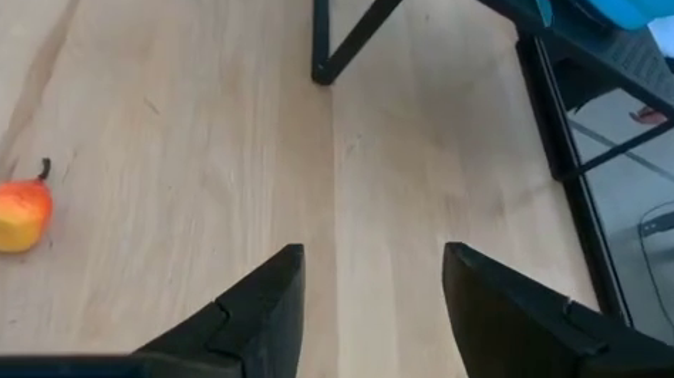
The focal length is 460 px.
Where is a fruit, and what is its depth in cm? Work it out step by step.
Pixel: (14, 208)
Opposite edges: (4, 184), (37, 241)
Span in pixels = √((37 - 4)² + (241 - 184)²) = 66 px
Actual span ≈ 2.8 cm
Distance = focal length · actual span / span in pixels = 460 · 2.8 / 66 = 19.5 cm
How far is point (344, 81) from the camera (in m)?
0.39
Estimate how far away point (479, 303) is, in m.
0.09
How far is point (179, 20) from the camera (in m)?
0.33
